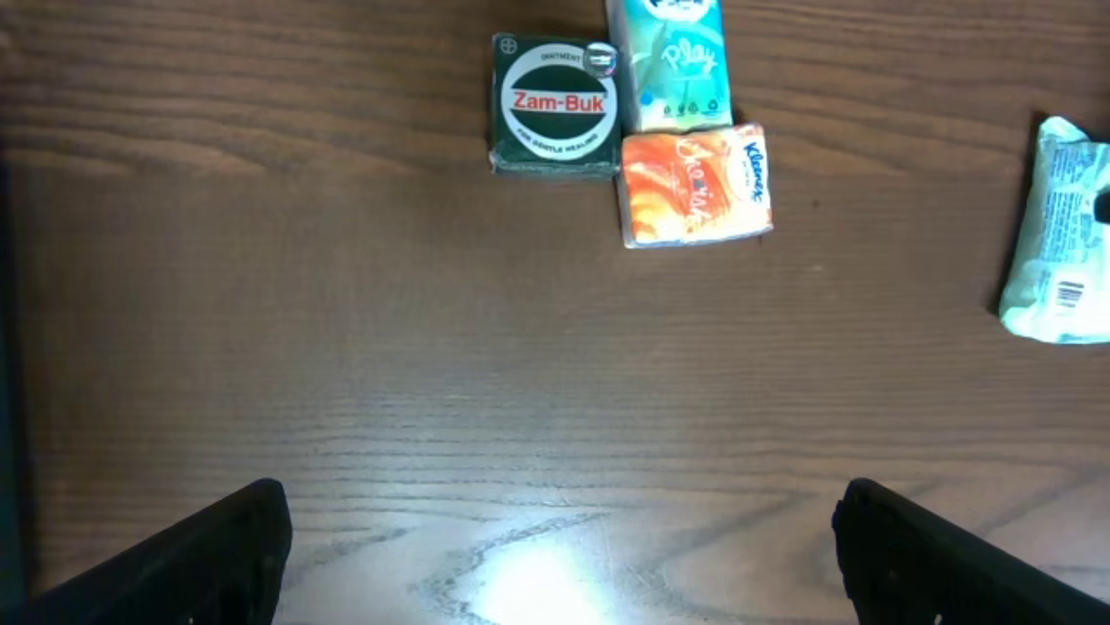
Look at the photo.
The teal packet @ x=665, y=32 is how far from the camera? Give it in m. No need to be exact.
0.27m

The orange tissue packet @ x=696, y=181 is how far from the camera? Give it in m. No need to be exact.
0.27m

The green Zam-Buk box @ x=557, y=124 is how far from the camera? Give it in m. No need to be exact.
0.27m

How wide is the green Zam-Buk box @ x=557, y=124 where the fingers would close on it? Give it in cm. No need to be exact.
6cm

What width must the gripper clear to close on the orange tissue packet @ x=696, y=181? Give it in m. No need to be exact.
0.07m

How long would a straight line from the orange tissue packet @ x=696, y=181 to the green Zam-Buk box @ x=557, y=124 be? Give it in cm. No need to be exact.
7cm

